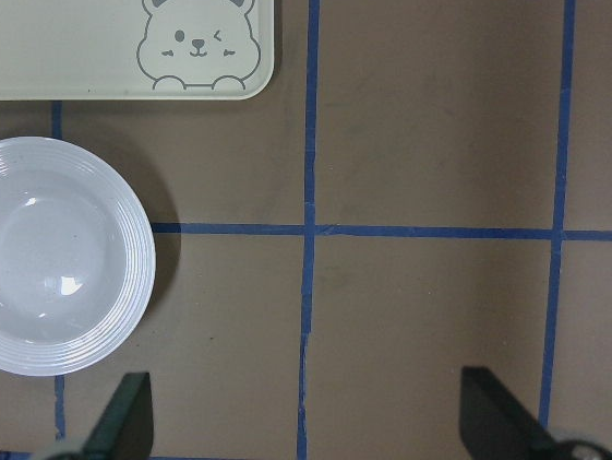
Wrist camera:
1. How far across, left or right, is the white round plate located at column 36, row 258 from the jaws? Roughly is fine. Tell me briefly.
24 cm left.
2. Forward gap along the tool axis between gripper tips and the white round plate? Roughly is fine. Tell me briefly.
Around 33 cm forward.
